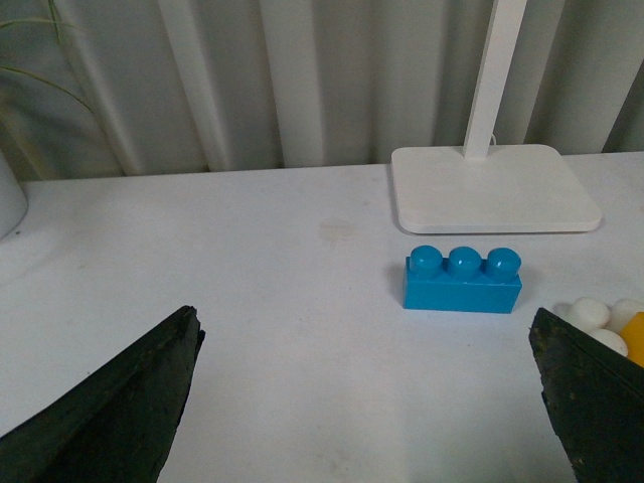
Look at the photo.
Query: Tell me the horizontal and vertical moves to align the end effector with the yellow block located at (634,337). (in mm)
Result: The offset is 229 mm right and 145 mm down.
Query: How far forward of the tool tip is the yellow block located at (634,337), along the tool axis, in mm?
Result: 150 mm in the pointing direction.
